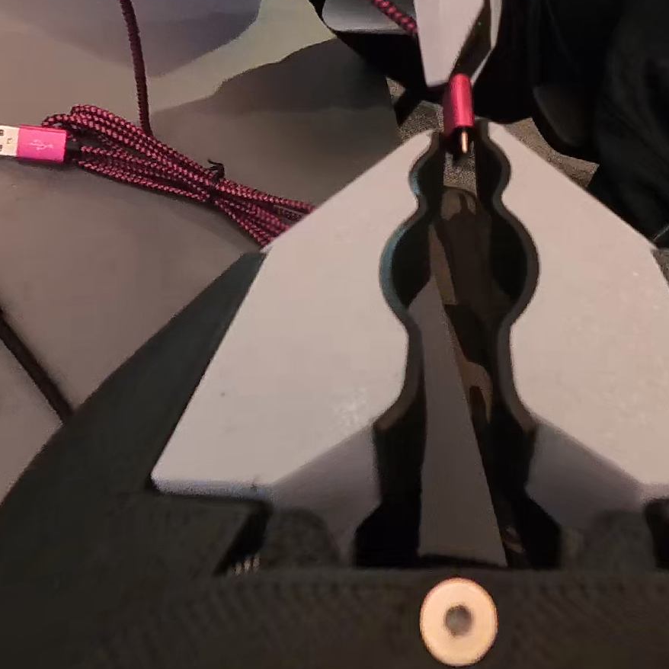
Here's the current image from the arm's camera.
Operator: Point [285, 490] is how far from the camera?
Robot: About 70 millimeters
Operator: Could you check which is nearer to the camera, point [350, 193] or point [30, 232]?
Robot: Point [350, 193]
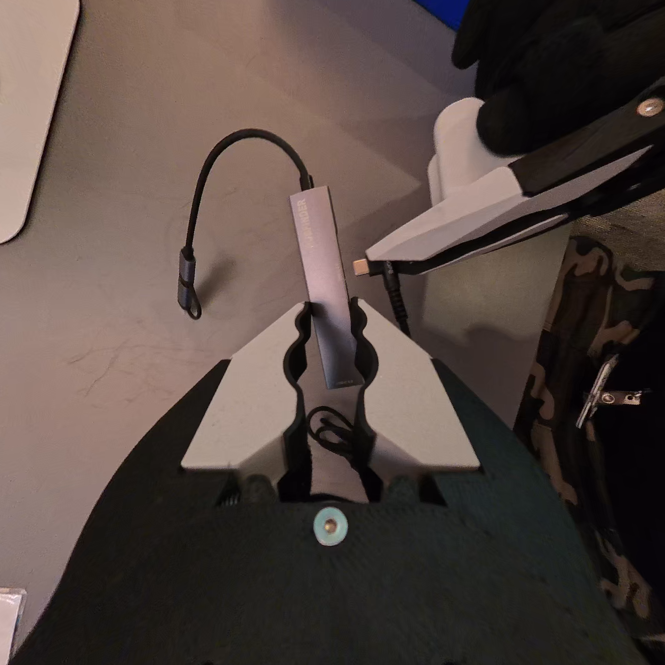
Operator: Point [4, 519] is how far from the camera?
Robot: About 238 millimeters
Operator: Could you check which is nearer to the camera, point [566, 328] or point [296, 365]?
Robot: Point [296, 365]
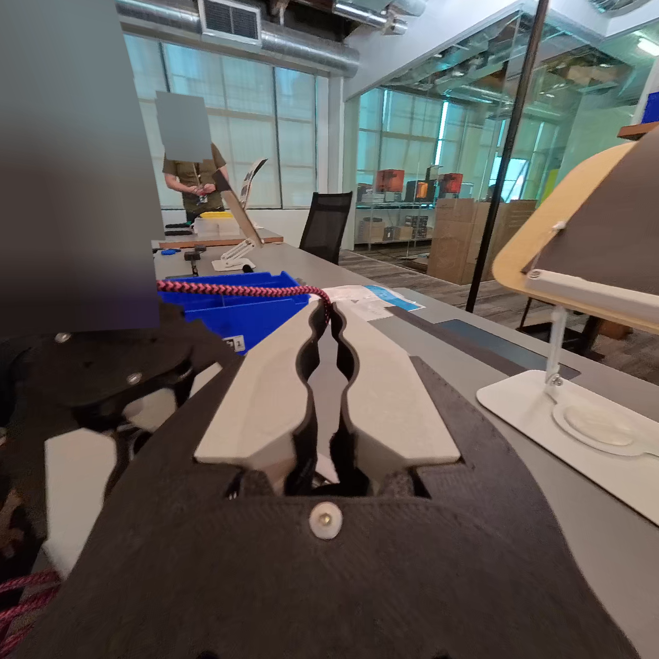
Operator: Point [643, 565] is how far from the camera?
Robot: About 213 millimeters
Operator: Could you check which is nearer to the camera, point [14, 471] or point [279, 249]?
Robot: Point [14, 471]
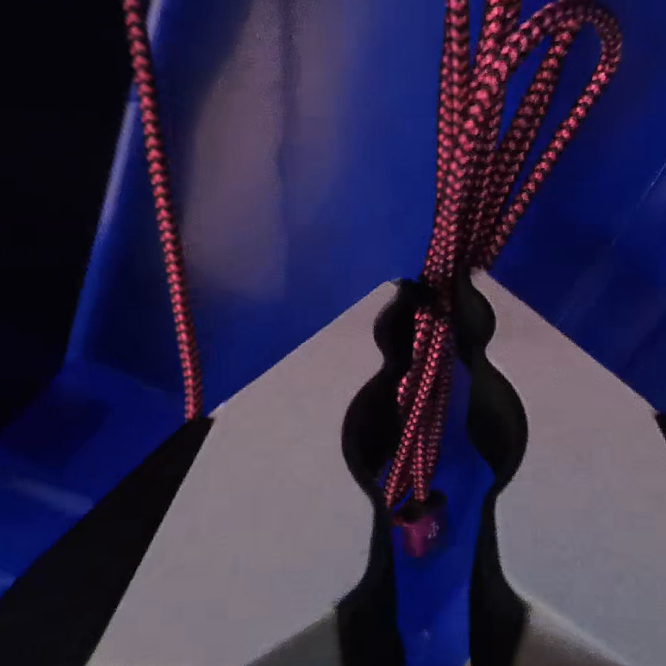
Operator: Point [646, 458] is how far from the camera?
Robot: About 82 millimeters
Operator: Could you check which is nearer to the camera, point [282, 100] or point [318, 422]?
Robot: Point [318, 422]
